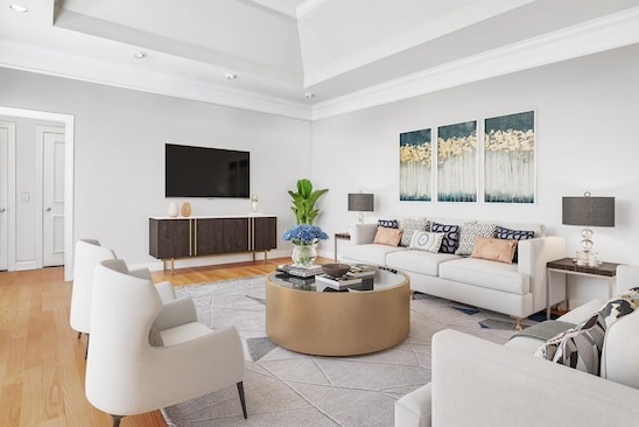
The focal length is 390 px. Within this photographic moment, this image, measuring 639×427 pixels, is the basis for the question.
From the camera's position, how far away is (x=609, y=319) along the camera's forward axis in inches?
53.3

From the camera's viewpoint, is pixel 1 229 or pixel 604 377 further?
pixel 1 229

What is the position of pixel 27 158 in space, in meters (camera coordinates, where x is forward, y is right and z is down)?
(5.81, -4.43, -0.84)

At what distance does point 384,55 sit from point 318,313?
335 centimetres

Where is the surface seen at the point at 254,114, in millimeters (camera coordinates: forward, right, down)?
(6637, -1120, -1706)

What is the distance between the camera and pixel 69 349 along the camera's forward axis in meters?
2.94

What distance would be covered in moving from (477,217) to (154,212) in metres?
4.47

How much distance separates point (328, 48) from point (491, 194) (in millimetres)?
2801

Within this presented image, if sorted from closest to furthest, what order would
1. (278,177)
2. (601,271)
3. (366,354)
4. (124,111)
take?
(366,354) → (601,271) → (124,111) → (278,177)

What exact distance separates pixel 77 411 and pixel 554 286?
157 inches

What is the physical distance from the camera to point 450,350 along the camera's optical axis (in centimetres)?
127

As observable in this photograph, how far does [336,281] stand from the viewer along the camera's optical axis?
296 centimetres

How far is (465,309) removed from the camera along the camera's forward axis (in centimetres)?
397

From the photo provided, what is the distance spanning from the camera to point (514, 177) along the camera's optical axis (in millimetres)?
4504

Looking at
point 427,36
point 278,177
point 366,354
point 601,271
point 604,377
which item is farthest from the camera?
point 278,177

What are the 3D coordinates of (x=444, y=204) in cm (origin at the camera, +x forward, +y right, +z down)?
(527, 169, -12)

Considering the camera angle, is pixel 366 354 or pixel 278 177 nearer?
pixel 366 354

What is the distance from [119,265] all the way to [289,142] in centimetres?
520

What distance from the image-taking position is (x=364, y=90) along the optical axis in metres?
6.11

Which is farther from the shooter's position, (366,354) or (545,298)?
(545,298)

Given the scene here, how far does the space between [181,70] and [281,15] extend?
1626mm

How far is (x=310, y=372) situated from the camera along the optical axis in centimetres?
257

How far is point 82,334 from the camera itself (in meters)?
3.24
